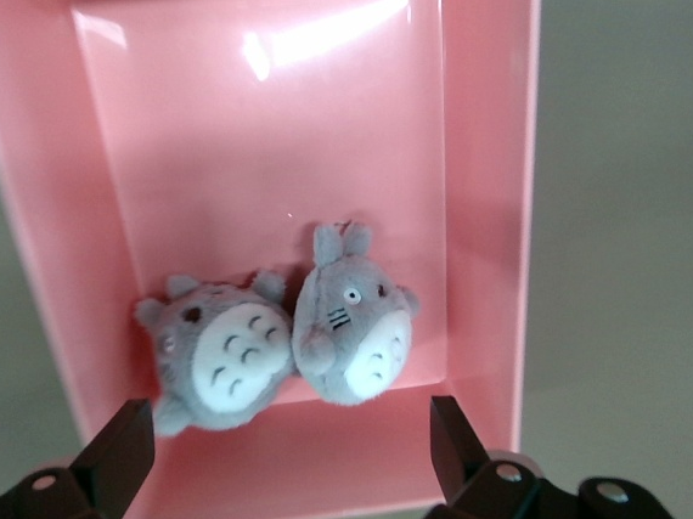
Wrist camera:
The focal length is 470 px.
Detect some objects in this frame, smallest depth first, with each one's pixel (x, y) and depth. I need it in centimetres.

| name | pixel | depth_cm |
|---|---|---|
| gray plush toy | [353, 331] | 27.3 |
| gray plush toy | [223, 353] | 28.3 |

